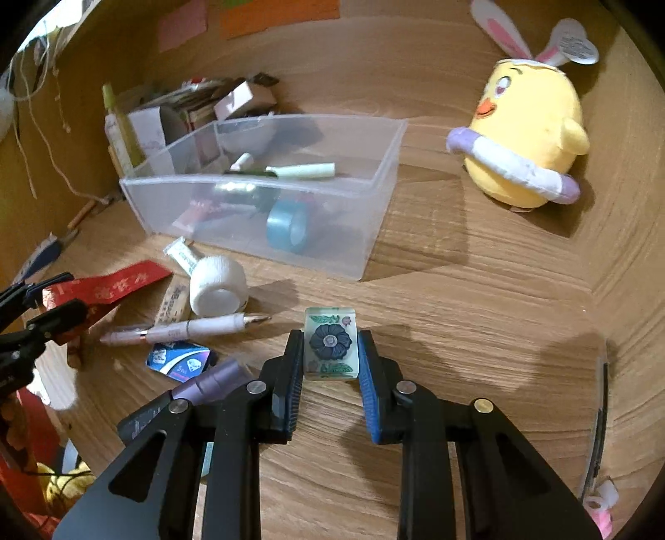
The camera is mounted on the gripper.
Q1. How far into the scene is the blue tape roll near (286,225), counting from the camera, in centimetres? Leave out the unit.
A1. 16.0

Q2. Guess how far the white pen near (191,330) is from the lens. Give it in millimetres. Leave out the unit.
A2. 138

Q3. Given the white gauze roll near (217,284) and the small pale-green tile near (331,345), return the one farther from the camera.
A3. white gauze roll

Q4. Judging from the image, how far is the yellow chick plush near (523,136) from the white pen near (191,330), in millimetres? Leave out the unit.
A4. 299

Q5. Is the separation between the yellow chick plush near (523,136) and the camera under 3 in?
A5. No.

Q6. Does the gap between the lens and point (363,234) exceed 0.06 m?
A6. Yes.

